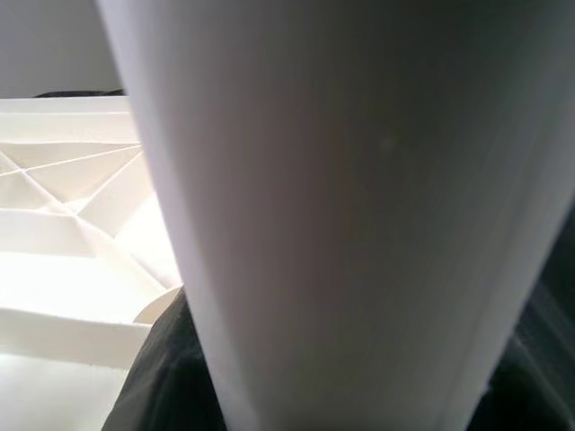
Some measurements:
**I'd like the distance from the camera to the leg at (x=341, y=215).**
Approximately 0.049 metres.

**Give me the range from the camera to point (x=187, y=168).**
Maybe 0.057 metres.

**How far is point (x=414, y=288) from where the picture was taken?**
I'd say 0.054 metres.

